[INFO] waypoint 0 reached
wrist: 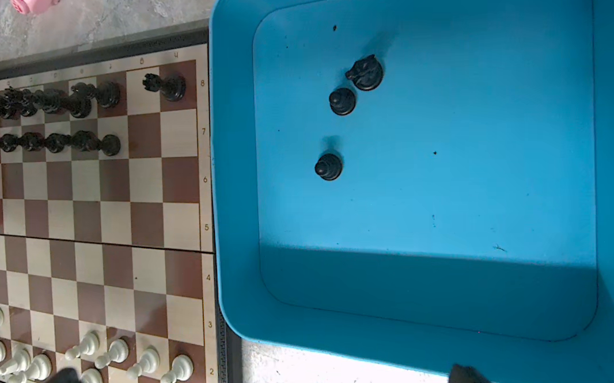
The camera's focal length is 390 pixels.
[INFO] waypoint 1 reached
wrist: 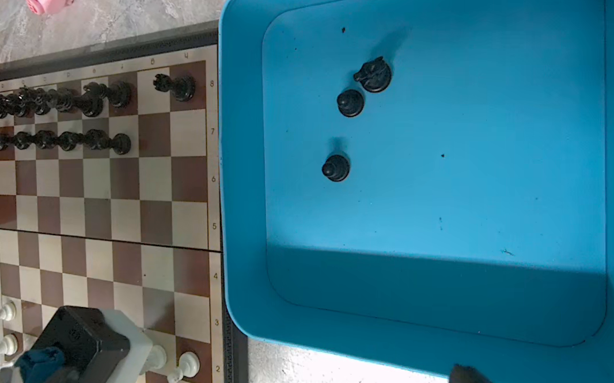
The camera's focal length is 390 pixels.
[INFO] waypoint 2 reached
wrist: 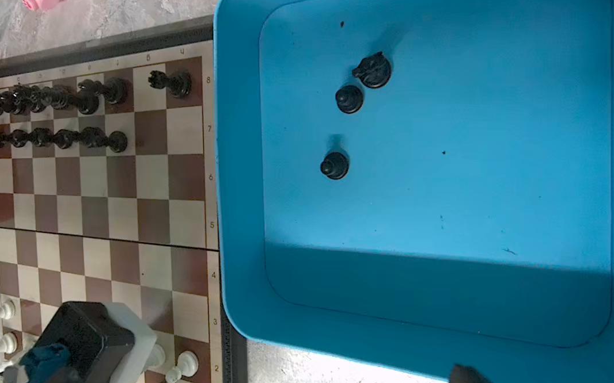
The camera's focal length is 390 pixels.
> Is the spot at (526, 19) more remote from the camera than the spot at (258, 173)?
no
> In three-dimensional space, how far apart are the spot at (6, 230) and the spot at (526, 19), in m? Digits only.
0.436
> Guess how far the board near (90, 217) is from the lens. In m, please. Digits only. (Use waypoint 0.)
0.296
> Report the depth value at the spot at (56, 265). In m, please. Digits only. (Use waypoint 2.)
0.323
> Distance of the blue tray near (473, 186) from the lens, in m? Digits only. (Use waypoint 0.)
0.223
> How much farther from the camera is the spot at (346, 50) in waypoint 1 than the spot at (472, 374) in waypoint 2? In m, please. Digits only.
0.144
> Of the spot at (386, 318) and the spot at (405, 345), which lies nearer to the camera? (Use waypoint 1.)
spot at (405, 345)
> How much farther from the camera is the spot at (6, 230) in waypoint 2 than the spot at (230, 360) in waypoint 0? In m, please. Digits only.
0.077
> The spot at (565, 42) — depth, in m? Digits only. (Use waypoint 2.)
0.200
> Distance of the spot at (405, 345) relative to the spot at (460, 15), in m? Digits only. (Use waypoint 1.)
0.167
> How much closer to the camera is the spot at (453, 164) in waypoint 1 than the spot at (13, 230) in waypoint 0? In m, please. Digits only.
0.102
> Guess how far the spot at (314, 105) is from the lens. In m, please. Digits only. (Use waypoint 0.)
0.246
